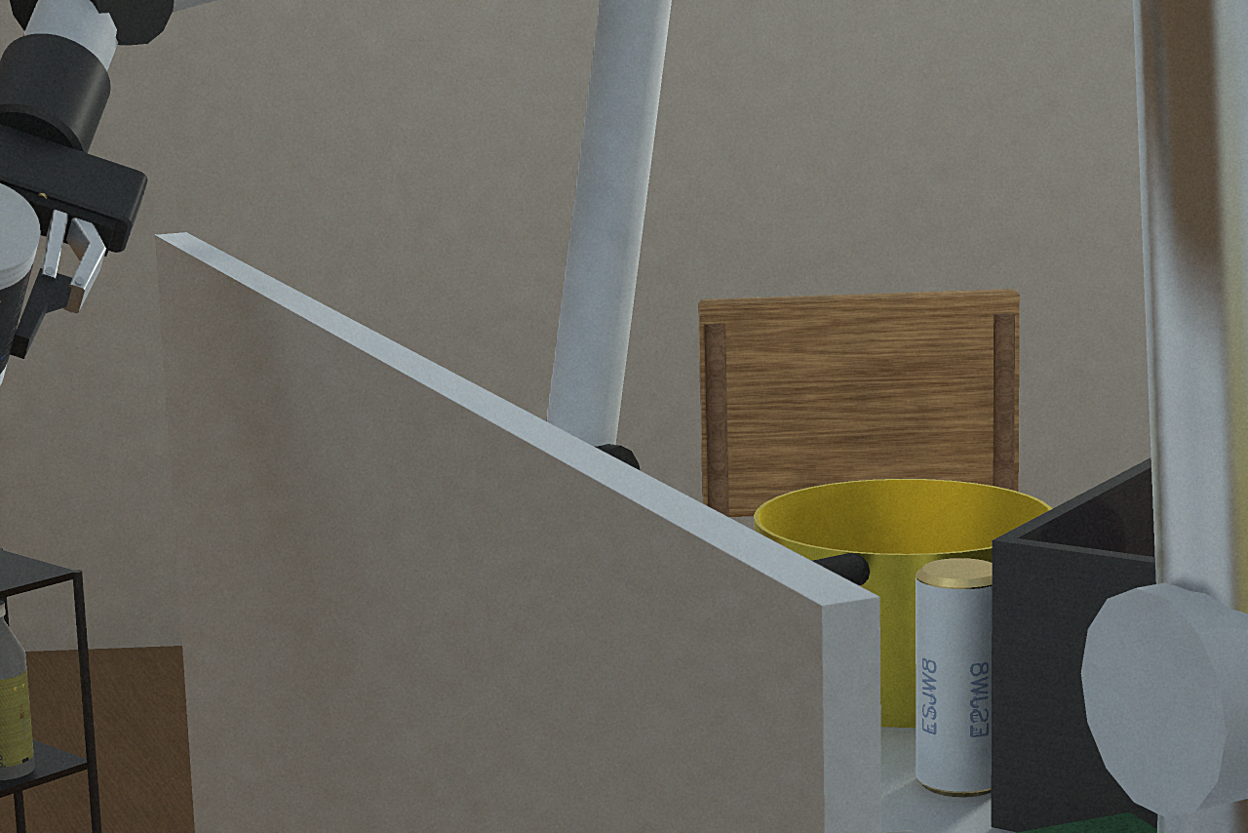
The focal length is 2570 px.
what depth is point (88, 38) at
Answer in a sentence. Its depth is about 1.35 m.
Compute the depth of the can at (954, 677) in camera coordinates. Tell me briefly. 1.50 m from the camera.
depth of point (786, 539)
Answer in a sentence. The depth is 1.66 m.
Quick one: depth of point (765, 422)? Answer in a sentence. I'd say 3.38 m.
